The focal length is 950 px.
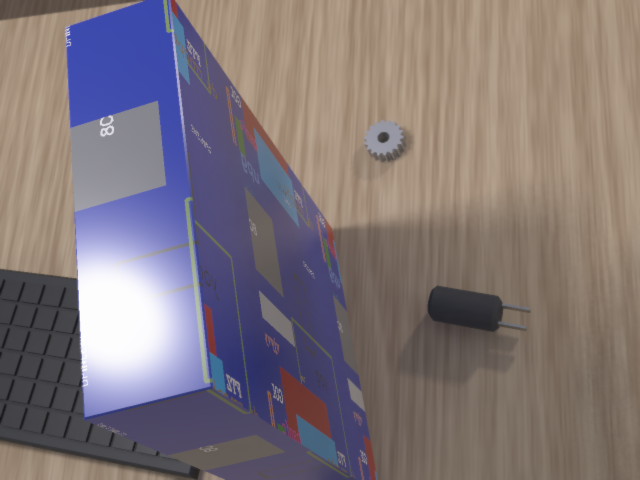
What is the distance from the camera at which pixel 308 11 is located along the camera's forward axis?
78.6 cm

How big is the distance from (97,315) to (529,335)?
33.4cm

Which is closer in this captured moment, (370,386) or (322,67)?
(370,386)

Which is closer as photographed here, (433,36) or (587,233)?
(587,233)

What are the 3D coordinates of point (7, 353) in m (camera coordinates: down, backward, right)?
(0.086, -0.720, -0.238)

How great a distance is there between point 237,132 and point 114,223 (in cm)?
11.9

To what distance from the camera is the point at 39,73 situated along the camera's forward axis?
845mm

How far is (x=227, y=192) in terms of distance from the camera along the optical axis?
45.4cm

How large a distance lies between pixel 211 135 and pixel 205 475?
296mm

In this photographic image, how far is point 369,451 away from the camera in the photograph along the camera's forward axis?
0.619 m

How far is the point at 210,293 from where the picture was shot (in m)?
0.390

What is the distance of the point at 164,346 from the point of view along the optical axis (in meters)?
0.375

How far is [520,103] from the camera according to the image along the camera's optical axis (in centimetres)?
69.7

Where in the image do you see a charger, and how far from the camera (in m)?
(470, 309), 0.619 m

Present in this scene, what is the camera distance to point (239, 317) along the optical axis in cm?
42.0

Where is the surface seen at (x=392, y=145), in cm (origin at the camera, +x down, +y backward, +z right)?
(-7.0, -70.0, 5.4)

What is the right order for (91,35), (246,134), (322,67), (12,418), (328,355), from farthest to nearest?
(322,67), (12,418), (328,355), (246,134), (91,35)

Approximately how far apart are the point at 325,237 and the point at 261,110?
148 mm
